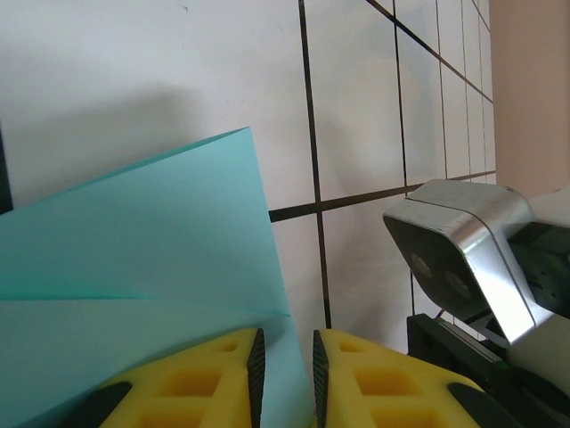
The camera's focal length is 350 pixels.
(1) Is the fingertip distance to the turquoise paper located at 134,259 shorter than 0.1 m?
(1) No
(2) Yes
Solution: (2)
